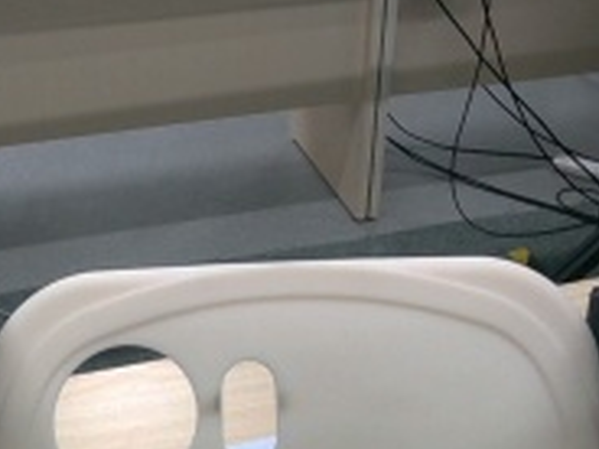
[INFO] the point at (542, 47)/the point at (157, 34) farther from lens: The point at (542, 47).
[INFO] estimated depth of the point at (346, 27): 1.58 metres.
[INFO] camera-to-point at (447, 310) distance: 0.09 metres.
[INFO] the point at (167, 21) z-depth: 1.46 metres.
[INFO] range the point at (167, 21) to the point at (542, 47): 0.85 metres.
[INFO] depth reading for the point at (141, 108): 1.54 metres.
